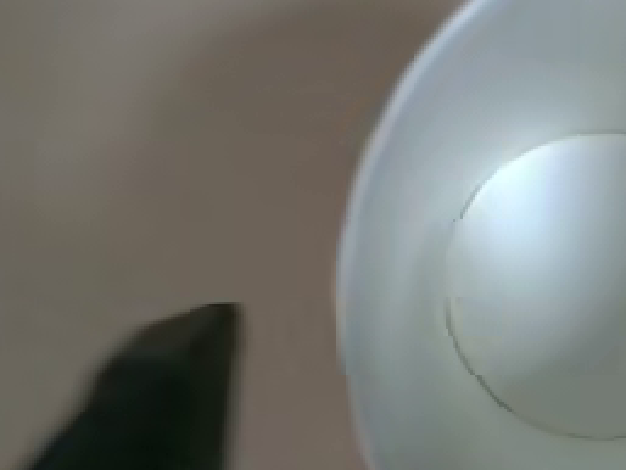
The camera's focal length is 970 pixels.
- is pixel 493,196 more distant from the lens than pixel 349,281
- Yes
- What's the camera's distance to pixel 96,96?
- 0.180 meters
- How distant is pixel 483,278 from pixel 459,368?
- 0.017 meters
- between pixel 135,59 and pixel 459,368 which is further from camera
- Pixel 135,59
